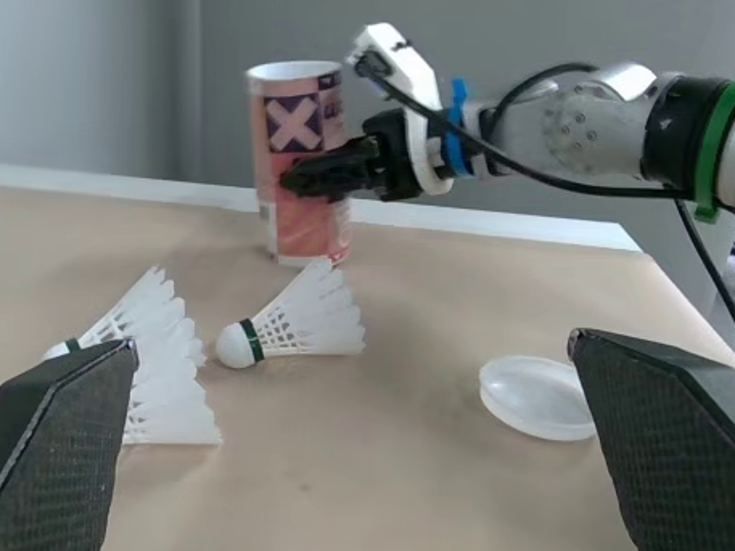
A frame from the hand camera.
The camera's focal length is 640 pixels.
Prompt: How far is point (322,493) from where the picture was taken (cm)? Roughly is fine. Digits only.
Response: 25

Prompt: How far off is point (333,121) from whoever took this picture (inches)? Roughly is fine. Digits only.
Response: 18

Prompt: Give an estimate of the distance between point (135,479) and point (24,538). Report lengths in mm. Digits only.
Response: 204

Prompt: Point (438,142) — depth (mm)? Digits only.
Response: 416

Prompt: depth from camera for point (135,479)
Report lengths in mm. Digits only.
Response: 247

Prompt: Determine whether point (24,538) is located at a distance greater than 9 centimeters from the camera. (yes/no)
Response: no

